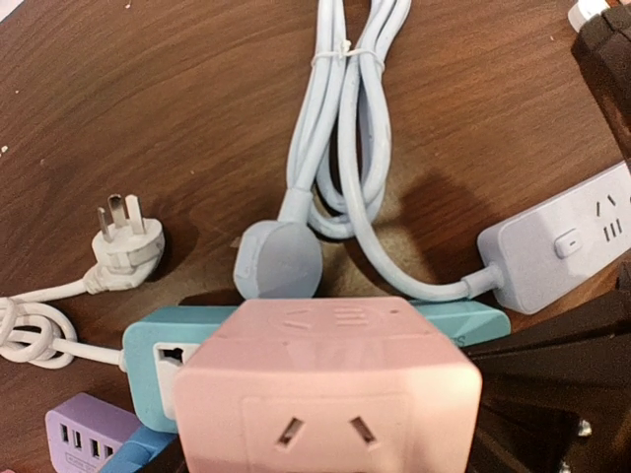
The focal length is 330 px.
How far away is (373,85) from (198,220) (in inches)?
4.13

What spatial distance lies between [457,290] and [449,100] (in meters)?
0.103

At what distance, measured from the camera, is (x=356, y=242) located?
6.18 inches

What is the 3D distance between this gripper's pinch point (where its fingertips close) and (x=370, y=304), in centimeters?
3.8

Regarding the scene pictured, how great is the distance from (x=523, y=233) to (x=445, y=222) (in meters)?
0.040

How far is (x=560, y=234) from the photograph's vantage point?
0.427 feet

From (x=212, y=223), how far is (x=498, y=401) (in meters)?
0.147

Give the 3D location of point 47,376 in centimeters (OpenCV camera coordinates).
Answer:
(-18.0, 8.5, 15.3)

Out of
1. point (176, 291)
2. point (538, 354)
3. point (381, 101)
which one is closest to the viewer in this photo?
point (538, 354)

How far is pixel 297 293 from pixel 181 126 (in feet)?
0.361

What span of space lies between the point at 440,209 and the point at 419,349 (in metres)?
0.109

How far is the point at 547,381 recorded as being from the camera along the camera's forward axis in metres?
0.067

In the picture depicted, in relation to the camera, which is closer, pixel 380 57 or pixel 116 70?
pixel 380 57

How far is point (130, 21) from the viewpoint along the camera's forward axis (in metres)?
0.163

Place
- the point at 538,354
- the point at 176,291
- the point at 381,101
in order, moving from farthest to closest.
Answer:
the point at 176,291
the point at 381,101
the point at 538,354

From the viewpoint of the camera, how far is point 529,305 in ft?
0.422

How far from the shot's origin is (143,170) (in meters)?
0.159

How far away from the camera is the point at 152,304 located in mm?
155

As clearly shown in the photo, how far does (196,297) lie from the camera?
15.6cm

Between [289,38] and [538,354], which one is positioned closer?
[538,354]

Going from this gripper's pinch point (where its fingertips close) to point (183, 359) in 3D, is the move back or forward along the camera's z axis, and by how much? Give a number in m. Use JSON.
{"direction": "forward", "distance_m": 0.021}

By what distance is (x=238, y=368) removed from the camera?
5.6 cm

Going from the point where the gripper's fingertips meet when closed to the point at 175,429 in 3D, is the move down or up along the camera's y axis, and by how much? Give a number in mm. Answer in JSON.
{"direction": "down", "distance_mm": 23}

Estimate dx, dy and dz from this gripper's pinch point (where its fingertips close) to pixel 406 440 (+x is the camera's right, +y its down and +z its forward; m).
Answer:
(0.015, -0.016, -0.038)

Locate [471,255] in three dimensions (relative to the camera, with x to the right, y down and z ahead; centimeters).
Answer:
(7.5, 0.5, 15.7)

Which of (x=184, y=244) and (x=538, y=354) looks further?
(x=184, y=244)

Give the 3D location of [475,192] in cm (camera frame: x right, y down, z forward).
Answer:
(7.9, -2.8, 15.9)
